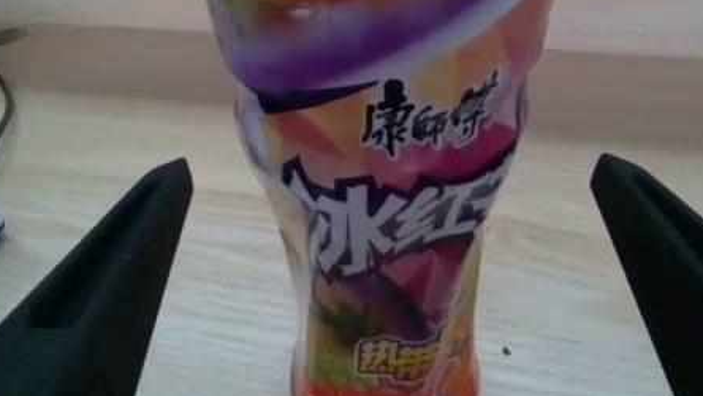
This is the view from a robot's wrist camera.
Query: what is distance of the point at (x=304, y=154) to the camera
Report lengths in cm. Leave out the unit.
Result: 8.6
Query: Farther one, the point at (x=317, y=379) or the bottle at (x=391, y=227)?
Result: point at (x=317, y=379)
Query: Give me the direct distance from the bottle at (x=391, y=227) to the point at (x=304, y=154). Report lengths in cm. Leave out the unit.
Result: 2.1
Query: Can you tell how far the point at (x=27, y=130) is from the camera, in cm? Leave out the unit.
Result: 36.1
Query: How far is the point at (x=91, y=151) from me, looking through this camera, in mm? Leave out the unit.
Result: 329
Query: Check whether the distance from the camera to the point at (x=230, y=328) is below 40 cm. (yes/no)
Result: Yes.
